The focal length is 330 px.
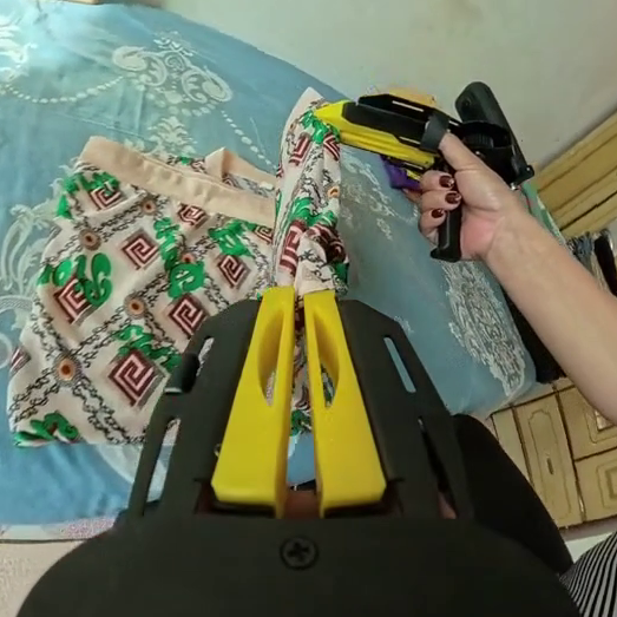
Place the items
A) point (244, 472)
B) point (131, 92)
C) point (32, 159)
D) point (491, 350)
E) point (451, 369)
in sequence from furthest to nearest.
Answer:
point (491, 350)
point (451, 369)
point (131, 92)
point (32, 159)
point (244, 472)

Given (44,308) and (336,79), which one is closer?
(44,308)

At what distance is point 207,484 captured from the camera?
2.48 inches

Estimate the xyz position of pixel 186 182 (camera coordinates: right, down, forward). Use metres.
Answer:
(-0.149, -0.155, 0.372)

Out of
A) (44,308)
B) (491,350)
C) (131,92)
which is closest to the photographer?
(44,308)

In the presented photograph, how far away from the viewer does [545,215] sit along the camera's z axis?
4.464ft

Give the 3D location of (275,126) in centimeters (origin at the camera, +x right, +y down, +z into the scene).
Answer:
(-6.6, -37.0, 61.2)

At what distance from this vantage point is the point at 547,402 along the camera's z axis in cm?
149.2

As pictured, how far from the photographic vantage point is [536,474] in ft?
4.782

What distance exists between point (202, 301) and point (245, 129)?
0.393m

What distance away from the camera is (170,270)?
31.7cm

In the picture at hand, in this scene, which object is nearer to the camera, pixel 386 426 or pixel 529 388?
pixel 386 426

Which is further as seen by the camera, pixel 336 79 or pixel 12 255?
pixel 336 79

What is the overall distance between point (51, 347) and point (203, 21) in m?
0.912

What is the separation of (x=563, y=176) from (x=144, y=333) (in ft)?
6.736

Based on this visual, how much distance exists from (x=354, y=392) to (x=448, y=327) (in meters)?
0.642

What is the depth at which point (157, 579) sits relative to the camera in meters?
0.041

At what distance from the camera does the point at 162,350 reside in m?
0.278

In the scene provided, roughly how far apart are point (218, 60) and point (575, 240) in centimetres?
119.4

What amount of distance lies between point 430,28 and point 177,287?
3.650 ft

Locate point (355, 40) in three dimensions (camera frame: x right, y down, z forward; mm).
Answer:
(150, -809, 801)

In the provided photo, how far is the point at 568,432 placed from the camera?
4.578 feet

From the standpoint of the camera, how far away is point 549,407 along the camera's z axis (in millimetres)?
1484
